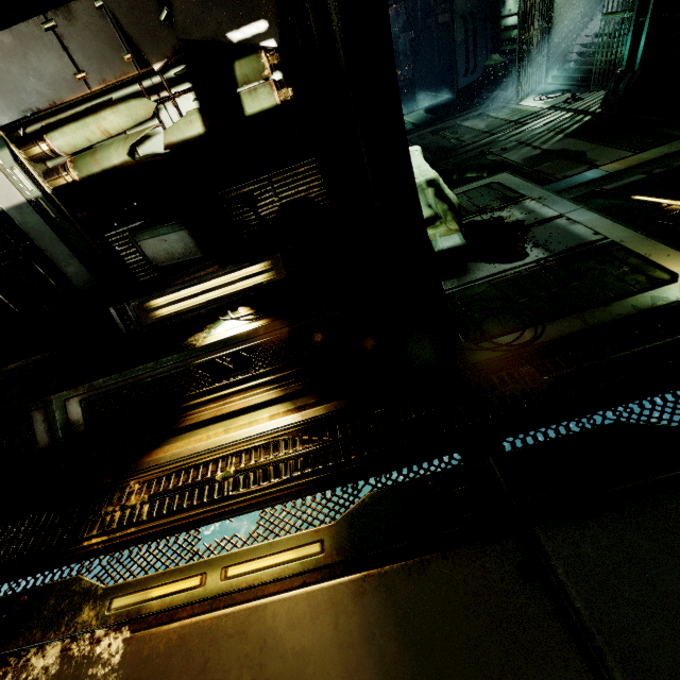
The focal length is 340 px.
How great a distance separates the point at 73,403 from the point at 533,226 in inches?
206

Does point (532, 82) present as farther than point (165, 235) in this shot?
Yes

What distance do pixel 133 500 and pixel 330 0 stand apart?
4.02 m

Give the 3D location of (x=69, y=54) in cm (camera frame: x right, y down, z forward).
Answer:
(-254, -268, 319)

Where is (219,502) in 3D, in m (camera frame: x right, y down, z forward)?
(-0.86, 1.15, 2.41)

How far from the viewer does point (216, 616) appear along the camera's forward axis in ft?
6.31

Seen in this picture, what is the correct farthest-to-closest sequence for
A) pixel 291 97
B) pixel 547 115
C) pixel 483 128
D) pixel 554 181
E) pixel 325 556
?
pixel 483 128, pixel 547 115, pixel 554 181, pixel 291 97, pixel 325 556

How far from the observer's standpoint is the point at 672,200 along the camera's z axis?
4.08 metres

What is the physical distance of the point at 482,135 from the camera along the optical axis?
8.93m

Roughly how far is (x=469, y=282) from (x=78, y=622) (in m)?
3.98

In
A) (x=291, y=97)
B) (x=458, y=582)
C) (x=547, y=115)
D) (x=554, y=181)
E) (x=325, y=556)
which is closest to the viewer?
(x=458, y=582)

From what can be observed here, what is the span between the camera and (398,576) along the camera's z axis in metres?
1.82

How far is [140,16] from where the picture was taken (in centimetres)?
309

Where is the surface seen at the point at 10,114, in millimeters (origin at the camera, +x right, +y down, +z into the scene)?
(-3294, -2254, 3395)

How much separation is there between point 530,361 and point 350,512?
1.69 metres

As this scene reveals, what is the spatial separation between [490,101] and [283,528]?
14079 millimetres

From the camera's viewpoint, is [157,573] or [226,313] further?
[226,313]

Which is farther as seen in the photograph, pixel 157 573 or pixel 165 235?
pixel 165 235

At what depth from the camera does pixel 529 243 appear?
3674 mm

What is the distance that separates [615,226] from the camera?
348 cm

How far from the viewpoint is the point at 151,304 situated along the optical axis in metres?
3.62

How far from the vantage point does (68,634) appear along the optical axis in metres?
2.04

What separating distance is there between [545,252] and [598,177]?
3515 millimetres
